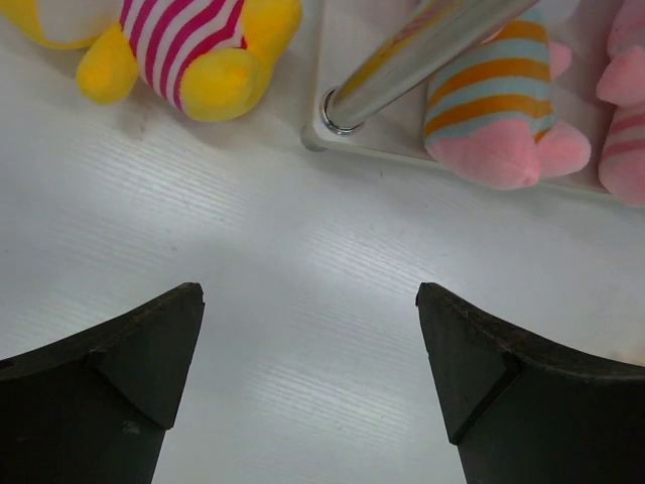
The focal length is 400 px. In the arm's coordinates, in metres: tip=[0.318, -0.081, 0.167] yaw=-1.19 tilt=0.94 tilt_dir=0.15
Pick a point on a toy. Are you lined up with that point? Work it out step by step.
Toy: pixel (207, 54)
Spot straight below the gripper: (257, 272)
Offset right in the picture ~ -0.037 m
Offset up in the picture ~ 0.123 m
Picture right, in the arm's axes = (cos(yaw), sin(yaw)) = (cos(-1.19), sin(-1.19)) = (0.372, -0.928)
Picture up, in the arm's axes = (-sin(yaw), cos(yaw)) = (0.928, 0.372)
Move = offset right * picture right + offset up * picture up = -0.037 * (0.372, -0.928) + 0.123 * (0.928, 0.372) = (0.100, 0.080) m
Target = tip + move = (0.318, -0.081) + (0.100, 0.080) = (0.418, -0.001) m
Distance to move = sqrt(0.100**2 + 0.080**2) = 0.128 m
Lined up (within 0.02 m)? 0.128 >= 0.02, so no
